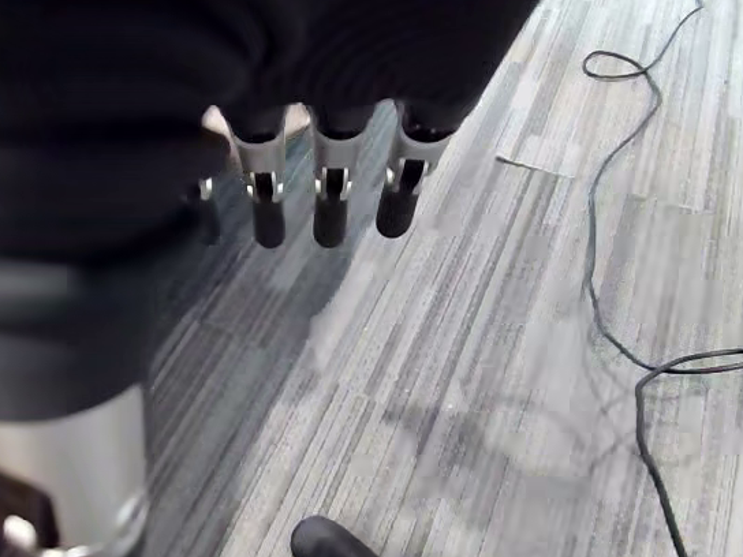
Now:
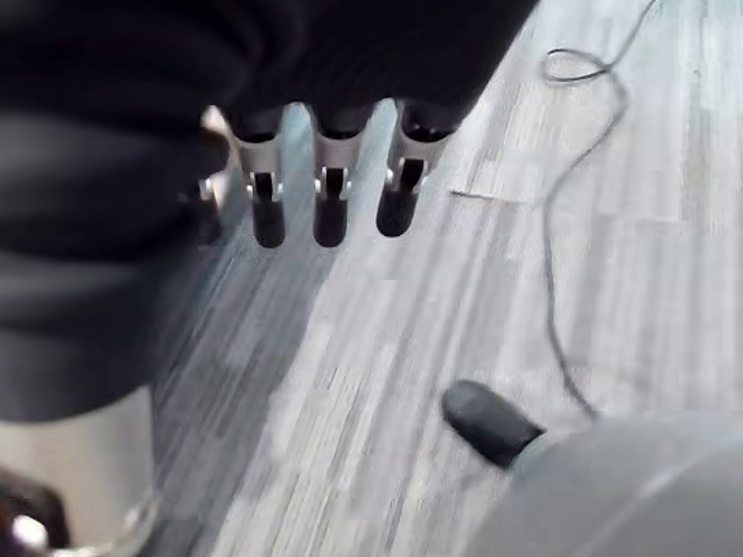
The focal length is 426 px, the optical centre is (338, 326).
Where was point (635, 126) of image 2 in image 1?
on the gripper
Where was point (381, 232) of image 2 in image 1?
on the gripper
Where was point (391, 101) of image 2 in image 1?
on the gripper
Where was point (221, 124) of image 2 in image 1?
on the gripper
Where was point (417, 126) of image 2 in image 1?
on the gripper
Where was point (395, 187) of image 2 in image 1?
on the gripper
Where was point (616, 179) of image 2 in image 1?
on the gripper
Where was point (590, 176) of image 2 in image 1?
on the gripper
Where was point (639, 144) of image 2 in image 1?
on the gripper
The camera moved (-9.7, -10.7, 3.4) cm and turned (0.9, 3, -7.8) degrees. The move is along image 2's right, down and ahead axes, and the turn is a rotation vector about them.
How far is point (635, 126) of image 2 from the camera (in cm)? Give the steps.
In image 1: it moves with the camera, so can't triangulate
Estimated depth: about 5.9 cm
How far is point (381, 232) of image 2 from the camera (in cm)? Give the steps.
In image 1: it moves with the camera, so can't triangulate
Estimated depth: about 18.8 cm
